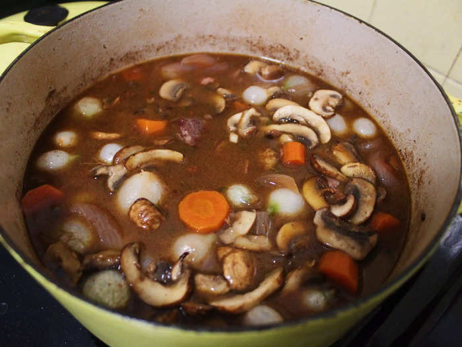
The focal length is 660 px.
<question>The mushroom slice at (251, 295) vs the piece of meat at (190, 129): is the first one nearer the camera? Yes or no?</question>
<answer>Yes.</answer>
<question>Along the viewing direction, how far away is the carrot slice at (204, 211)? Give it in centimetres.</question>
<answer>40.2 centimetres.</answer>
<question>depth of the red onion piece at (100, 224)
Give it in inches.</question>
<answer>15.7 inches.</answer>
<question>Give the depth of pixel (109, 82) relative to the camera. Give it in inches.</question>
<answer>19.9 inches.</answer>
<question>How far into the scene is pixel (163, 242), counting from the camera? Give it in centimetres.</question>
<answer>39.1 centimetres.</answer>
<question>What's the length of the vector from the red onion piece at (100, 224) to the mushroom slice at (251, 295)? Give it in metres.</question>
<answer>0.105 metres.</answer>
